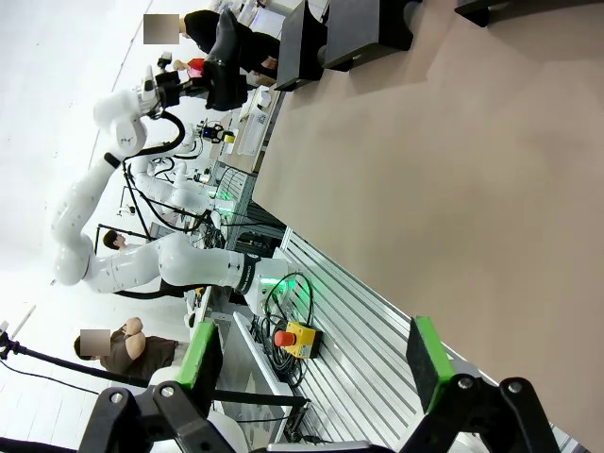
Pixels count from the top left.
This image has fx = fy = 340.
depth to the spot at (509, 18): 31 centimeters
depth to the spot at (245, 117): 241 centimeters
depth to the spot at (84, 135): 410 centimeters
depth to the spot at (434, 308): 35 centimeters
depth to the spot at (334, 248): 59 centimeters
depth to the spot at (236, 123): 277 centimeters
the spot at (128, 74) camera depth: 423 centimeters
